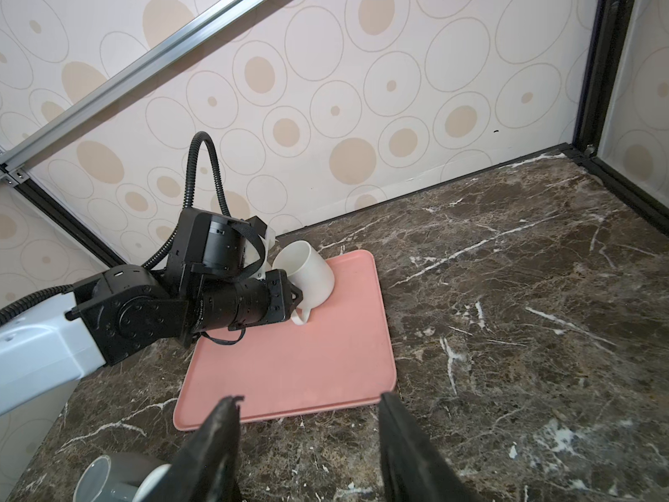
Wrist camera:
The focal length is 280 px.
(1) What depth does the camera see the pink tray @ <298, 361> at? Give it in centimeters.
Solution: about 45.1 centimeters
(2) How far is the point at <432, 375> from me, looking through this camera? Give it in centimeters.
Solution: about 37.6 centimeters
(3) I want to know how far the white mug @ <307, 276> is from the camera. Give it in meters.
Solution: about 0.481 meters
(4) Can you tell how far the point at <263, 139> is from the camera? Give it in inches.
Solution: about 23.6 inches
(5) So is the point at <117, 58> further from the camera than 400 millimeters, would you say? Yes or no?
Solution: yes
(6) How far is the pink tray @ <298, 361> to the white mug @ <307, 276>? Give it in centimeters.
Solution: about 12.9 centimeters
